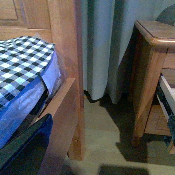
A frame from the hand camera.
The checked cover located at (9, 69) is on the left or the right of the end effector?
Answer:
left
How far across, left or right, is the nightstand located at (155, 39) from the jaws, in cm?
Answer:
right by 14.9 centimeters
Along the approach axis, how far is the checked cover located at (9, 69) ahead of the jaws, in cm?
Answer:
14.3 centimeters
